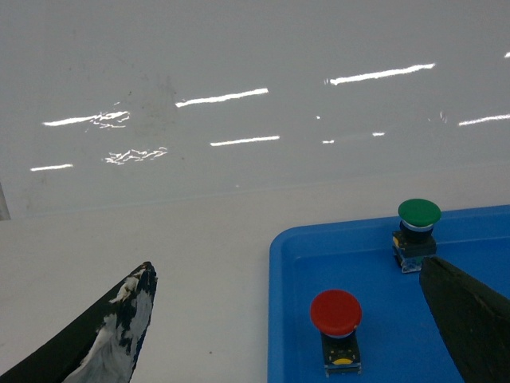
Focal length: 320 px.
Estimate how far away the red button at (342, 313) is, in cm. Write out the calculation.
Actual size ≈ 3.7 cm
Opposite edges: (310, 313), (361, 313)
Size in pixels = 361 − 310 = 51 px
Depth = focal length × actual size ÷ size in pixels = 320 × 3.7 ÷ 51 = 23.2 cm
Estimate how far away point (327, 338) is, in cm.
25.1
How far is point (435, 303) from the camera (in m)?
0.09
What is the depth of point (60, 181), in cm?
57.4
